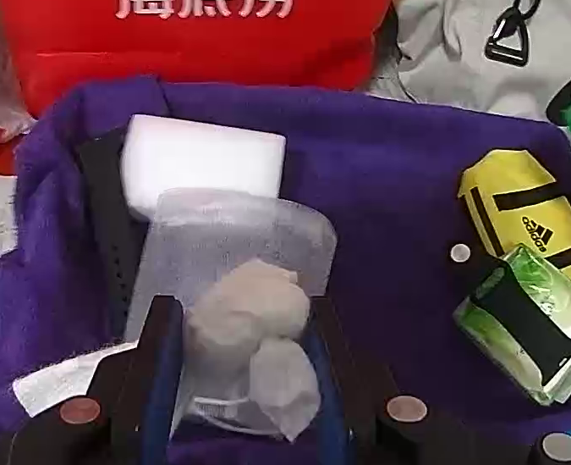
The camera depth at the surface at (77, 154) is 24.5 cm.
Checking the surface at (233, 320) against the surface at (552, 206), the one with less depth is the surface at (233, 320).
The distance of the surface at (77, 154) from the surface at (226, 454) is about 16.1 cm.
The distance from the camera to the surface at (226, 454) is 18.0 cm.
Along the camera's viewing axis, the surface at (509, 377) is 24.5 cm out.
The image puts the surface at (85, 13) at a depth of 24.4 cm.
